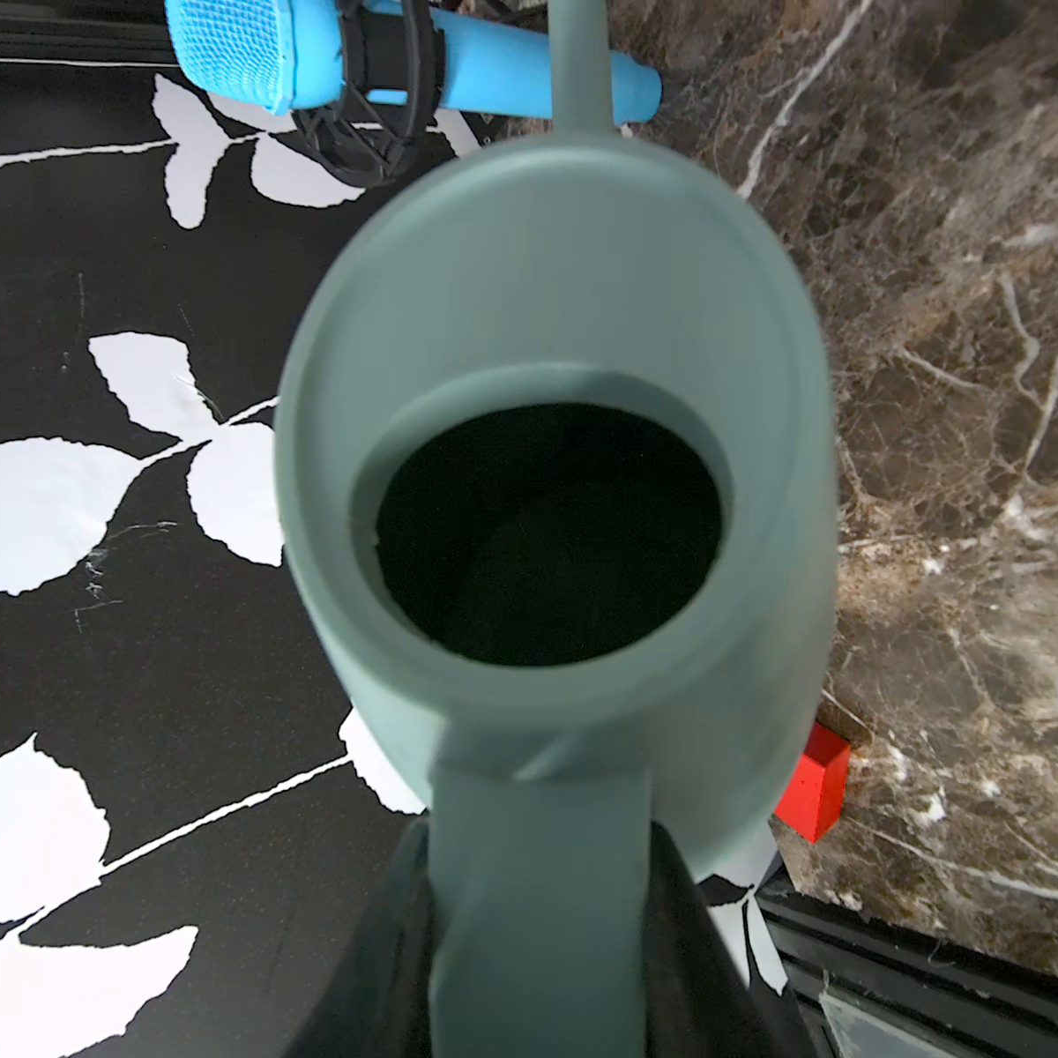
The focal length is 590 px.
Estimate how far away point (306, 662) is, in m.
0.38
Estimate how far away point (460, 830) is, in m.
0.07
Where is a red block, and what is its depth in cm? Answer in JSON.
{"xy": [814, 799], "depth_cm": 34.1}
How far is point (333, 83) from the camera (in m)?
0.23
